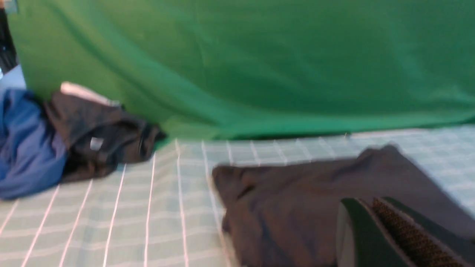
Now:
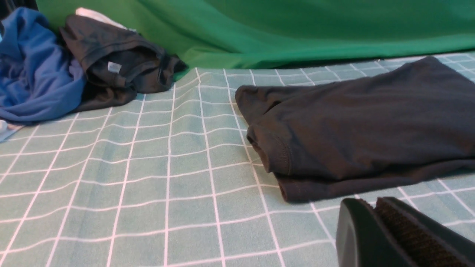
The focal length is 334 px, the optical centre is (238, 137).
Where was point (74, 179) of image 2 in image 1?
[54, 266]
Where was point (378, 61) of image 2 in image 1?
[345, 135]
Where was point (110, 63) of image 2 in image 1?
[92, 139]
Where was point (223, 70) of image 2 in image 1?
[202, 143]
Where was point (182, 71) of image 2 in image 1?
[163, 140]
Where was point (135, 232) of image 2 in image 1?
out of view
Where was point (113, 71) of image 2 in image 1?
[95, 148]
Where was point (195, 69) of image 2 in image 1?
[175, 140]
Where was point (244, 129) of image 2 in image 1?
[219, 212]
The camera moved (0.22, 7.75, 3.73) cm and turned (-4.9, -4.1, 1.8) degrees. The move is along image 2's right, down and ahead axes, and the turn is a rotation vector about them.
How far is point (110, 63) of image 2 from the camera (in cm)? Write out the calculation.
Match in image 1: (92, 139)
Lens distortion: small
Corrected for the turn = (92, 139) rotated by (4.9, 4.1, -1.8) degrees = (119, 115)
Shift in y = 115 - 63 = 52 px
Pixels from centre = 115 - 137 = -22 px
Depth = (focal length * move down - pixels from centre * move ahead) / shift = (334 * 7.75 - (-22) * 3.73) / 52 = (2588.5 - (-82.06)) / 52 = 2670.56 / 52 = 51.4 cm
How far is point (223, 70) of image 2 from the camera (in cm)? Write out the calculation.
Match in image 1: (202, 143)
Lens distortion: small
Corrected for the turn = (202, 143) rotated by (4.9, 4.1, -1.8) degrees = (226, 115)
Shift in y = 115 - 70 = 45 px
Pixels from centre = 115 - 137 = -22 px
Depth = (focal length * move down - pixels from centre * move ahead) / shift = (334 * 7.75 - (-22) * 3.73) / 45 = (2588.5 - (-82.06)) / 45 = 2670.56 / 45 = 59.3 cm
